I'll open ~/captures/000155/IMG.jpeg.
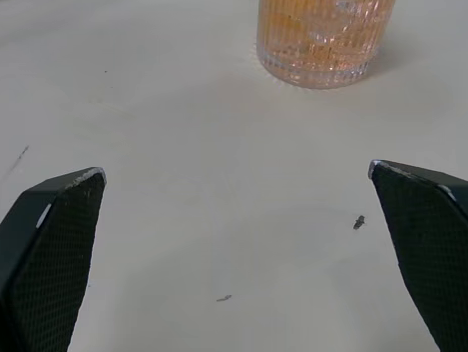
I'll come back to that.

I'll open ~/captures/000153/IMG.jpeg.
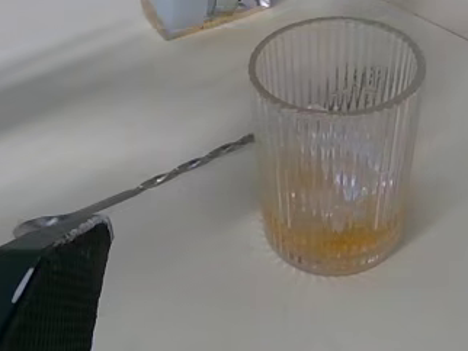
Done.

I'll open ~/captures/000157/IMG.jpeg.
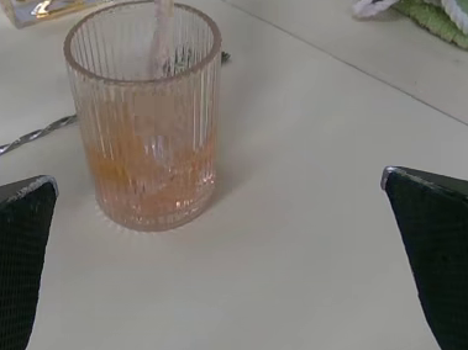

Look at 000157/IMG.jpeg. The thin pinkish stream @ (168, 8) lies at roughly 227 mm from the camera.
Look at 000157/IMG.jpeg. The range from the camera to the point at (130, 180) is 224 mm.
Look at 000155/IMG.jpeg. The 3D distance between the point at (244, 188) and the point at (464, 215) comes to 101 mm.
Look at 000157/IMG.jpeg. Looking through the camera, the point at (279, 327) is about 216 mm away.
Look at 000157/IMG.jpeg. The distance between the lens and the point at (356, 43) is 382 mm.
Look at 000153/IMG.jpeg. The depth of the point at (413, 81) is 206 mm.
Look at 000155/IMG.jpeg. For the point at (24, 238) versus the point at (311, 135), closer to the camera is the point at (24, 238).
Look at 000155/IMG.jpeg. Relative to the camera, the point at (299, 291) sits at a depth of 140 mm.
